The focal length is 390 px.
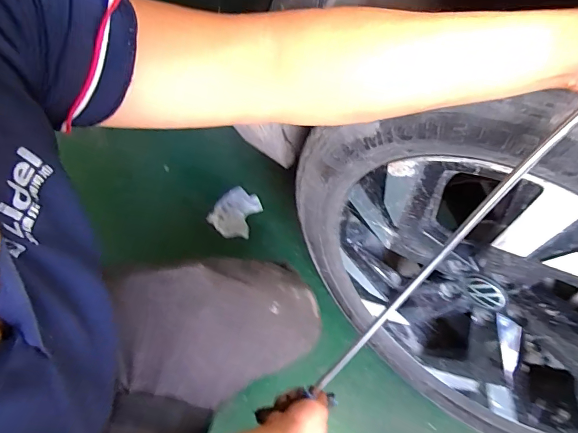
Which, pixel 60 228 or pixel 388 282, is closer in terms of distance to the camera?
pixel 60 228

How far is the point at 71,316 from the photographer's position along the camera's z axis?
1.028 ft

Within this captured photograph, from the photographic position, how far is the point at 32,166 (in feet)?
0.86

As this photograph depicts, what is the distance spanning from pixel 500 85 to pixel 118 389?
0.49 metres

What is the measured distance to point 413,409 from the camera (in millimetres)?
838

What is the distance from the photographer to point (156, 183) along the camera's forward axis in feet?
3.74

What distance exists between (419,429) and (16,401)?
0.80m

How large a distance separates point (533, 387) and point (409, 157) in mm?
465

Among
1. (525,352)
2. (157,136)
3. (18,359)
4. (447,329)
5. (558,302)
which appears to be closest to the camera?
(18,359)

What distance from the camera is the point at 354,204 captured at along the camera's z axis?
0.65 meters

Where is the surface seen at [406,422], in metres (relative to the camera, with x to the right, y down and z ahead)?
(0.246, 0.431, 0.824)

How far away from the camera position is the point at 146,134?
45.75 inches

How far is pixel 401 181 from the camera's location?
54.6 cm

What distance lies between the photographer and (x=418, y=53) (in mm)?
314

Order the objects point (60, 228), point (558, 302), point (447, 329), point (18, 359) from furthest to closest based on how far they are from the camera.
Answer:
point (447, 329) → point (558, 302) → point (60, 228) → point (18, 359)

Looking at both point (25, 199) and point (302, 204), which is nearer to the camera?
point (25, 199)

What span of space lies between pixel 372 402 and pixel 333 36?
767 mm

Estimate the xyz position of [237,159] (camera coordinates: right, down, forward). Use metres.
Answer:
(-0.150, -0.167, 1.156)

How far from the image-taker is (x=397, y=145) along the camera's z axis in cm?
50.2

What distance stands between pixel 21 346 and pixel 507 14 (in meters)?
0.42

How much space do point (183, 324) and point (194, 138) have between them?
753 millimetres

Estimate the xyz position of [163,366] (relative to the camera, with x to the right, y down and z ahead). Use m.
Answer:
(-0.155, 0.186, 0.487)

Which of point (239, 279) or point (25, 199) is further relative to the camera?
point (239, 279)
